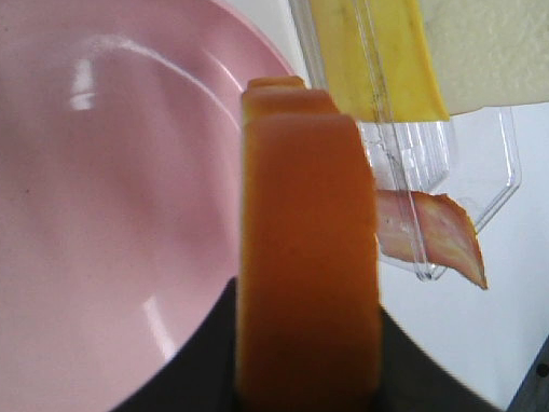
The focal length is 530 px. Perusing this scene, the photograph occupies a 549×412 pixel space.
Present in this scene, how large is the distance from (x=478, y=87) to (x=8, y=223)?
281 mm

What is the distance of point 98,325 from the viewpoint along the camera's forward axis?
0.709ft

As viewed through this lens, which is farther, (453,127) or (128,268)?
(453,127)

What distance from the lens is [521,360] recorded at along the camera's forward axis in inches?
20.92

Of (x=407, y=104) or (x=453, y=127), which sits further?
(x=453, y=127)

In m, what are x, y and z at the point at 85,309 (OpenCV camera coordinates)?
(-0.073, 0.039, 0.212)

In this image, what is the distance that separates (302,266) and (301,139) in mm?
18

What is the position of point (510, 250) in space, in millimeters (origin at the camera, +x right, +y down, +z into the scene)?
(222, 42, 500)

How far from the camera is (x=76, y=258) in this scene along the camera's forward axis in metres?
0.208

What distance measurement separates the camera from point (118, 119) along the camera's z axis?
0.213 metres

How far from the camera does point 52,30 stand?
188 mm

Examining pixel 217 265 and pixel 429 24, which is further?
pixel 429 24

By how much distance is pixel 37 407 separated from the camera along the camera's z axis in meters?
0.201

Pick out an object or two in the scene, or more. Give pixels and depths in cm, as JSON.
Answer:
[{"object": "plate", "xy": [79, 209], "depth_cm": 20.7}]

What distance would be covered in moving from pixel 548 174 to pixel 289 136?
0.557 meters

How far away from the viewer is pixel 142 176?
0.733 feet

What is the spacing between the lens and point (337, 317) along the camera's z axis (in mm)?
72

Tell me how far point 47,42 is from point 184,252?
102 mm
